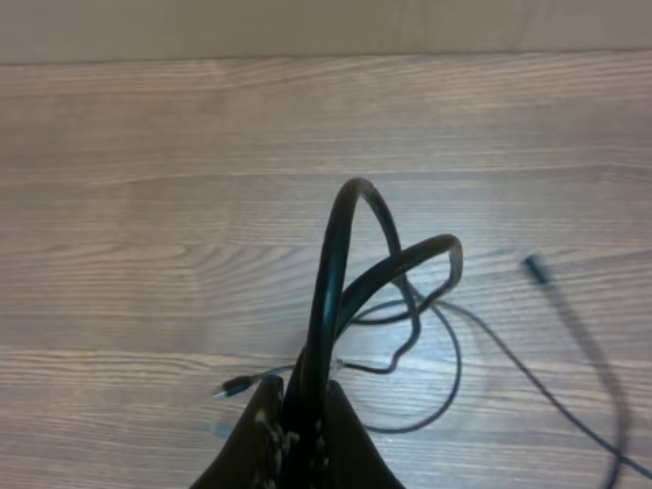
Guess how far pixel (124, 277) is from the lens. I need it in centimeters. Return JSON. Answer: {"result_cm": 50.7}
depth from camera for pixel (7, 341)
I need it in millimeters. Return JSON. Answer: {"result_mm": 493}
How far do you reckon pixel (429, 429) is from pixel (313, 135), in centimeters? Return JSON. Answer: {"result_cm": 36.0}
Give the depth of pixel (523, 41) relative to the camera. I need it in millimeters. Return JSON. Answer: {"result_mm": 553}
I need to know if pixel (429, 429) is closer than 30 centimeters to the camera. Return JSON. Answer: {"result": false}
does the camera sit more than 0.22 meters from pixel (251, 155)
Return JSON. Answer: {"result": true}
